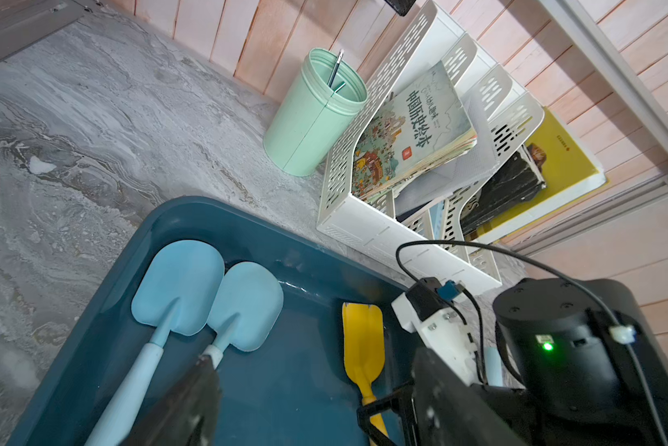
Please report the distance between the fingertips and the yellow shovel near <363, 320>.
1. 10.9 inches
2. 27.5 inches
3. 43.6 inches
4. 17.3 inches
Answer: 1. 10.9 inches
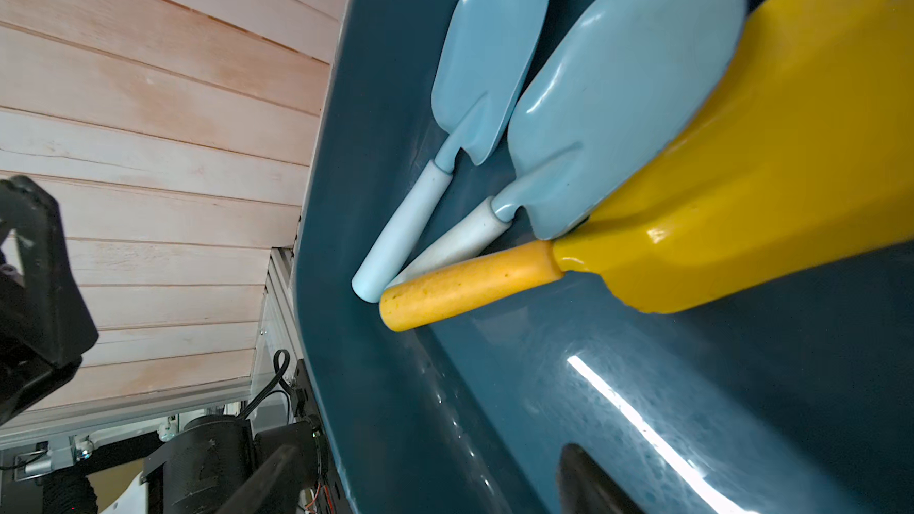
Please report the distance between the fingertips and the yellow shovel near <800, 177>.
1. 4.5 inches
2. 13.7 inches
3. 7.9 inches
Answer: 1. 4.5 inches
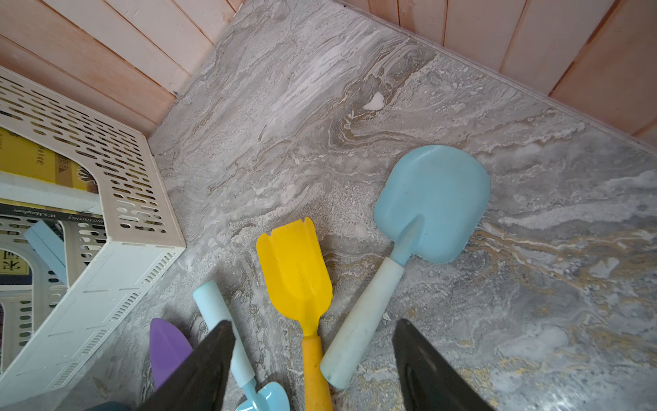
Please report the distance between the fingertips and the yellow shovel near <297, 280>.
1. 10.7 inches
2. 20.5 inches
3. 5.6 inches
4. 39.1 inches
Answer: 3. 5.6 inches
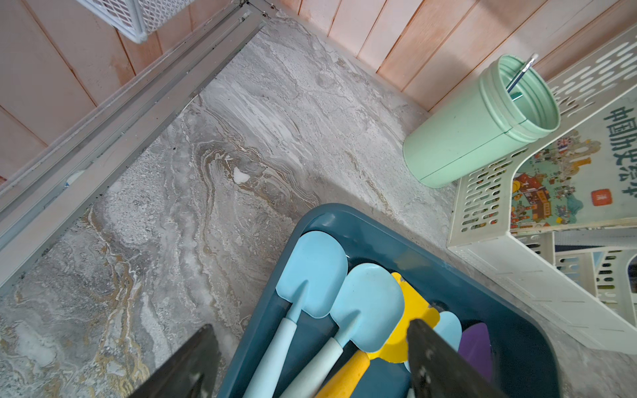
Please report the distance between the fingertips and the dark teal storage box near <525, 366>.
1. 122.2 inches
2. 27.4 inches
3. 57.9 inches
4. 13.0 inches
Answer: 4. 13.0 inches
